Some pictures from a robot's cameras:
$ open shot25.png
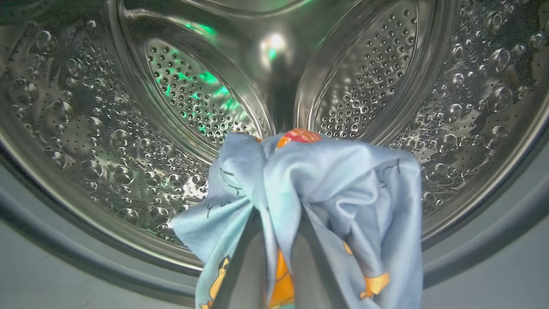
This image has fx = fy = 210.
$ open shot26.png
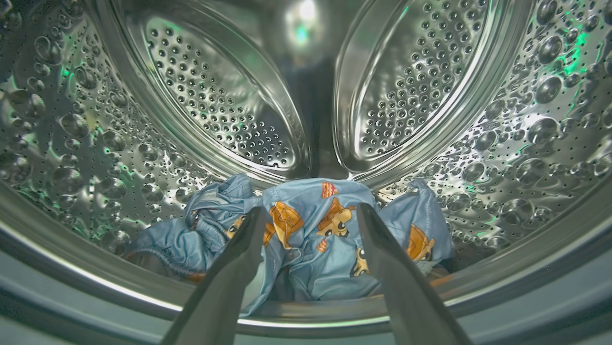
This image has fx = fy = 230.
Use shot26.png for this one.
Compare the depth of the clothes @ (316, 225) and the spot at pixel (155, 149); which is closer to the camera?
the clothes @ (316, 225)
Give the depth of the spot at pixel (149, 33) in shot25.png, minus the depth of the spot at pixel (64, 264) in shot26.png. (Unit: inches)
7 inches
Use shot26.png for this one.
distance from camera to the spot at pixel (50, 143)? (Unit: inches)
~8 inches
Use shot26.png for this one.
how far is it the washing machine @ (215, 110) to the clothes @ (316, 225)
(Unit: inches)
~9 inches
